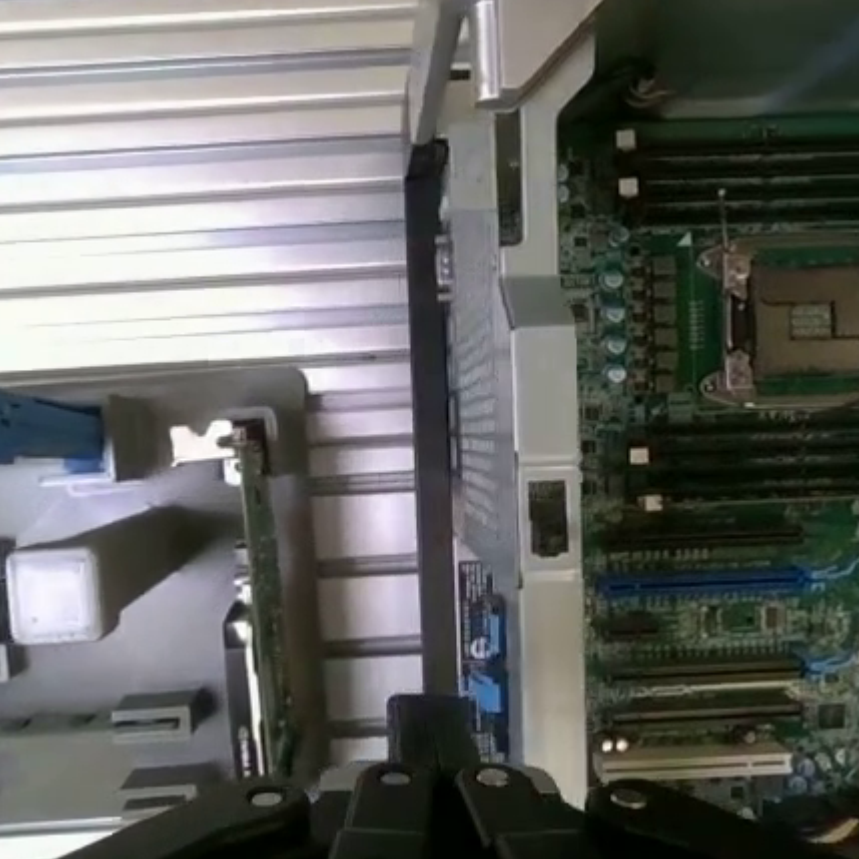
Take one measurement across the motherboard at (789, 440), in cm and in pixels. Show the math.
Real span ~ 30.5 cm
Edge pixels: (782, 119), (798, 798)
Span in the image = sqrt((798 - 782)**2 + (798 - 119)**2) = 679 px
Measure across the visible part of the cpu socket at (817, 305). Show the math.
Real span ~ 7.7 cm
Edge pixels: (816, 234), (819, 406)
Span in the image = sqrt((819 - 816)**2 + (406 - 234)**2) = 172 px
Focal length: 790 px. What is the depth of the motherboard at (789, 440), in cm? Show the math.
Depth = focal length * real span / span in the image = 790 * 30.5 / 679 = 35.5 cm
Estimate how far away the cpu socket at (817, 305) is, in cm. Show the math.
Depth = focal length * real span / span in the image = 790 * 7.7 / 172 = 35.4 cm
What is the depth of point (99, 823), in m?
0.376
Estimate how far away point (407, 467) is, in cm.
37.6
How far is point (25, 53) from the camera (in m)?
0.367
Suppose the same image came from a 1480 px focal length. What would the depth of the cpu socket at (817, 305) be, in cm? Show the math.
Depth = focal length * real span / span in the image = 1480 * 7.7 / 172 = 66.3 cm
